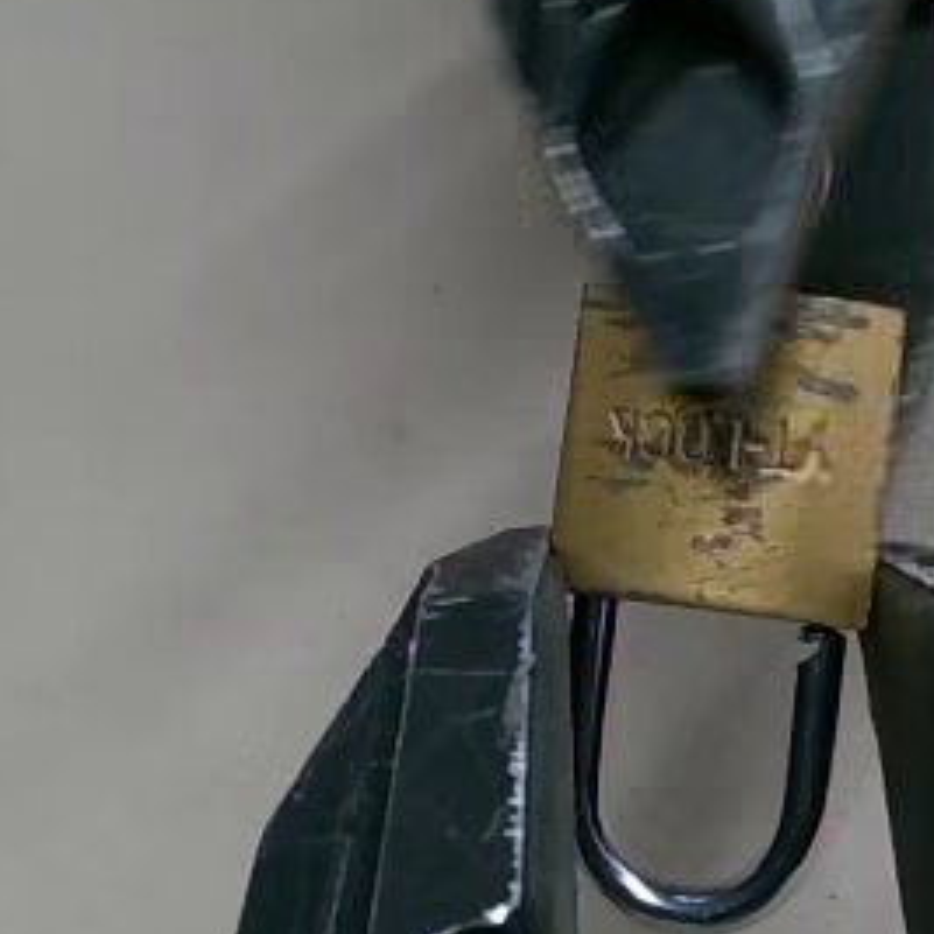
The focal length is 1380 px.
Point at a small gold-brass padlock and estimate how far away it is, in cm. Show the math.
Location: (694, 505)
Endpoints: (567, 428), (883, 469)
Span in the image = √((883 − 567)² + (469 − 428)²) = 319 px
True span ≈ 2.3 cm
Distance from the camera = focal length × true span ÷ span in the image = 1380 × 2.3 ÷ 319 = 9.9 cm
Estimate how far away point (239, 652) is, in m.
0.18
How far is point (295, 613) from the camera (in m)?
0.18
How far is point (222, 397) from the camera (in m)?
0.19
